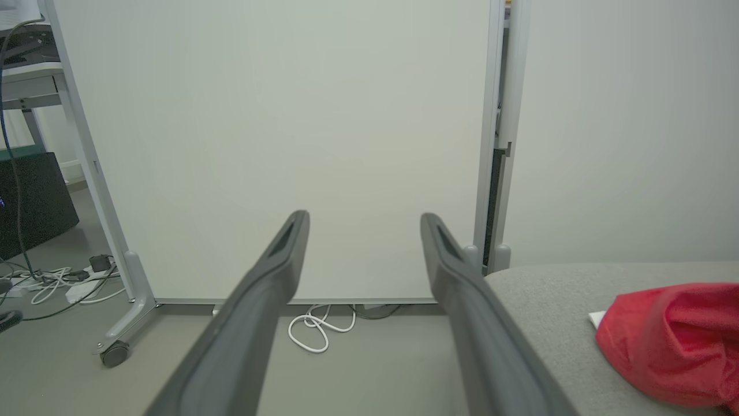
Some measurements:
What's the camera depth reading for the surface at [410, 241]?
About 73.1 centimetres.
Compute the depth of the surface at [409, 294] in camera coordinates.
About 79.0 centimetres.
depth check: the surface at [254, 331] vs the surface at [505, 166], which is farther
The surface at [505, 166].
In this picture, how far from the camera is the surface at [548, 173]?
About 64.5 centimetres.
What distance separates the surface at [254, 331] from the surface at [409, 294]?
About 77.2 centimetres.
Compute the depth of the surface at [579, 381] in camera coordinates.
About 25.0 centimetres.
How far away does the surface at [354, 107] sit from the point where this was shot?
About 62.3 centimetres.
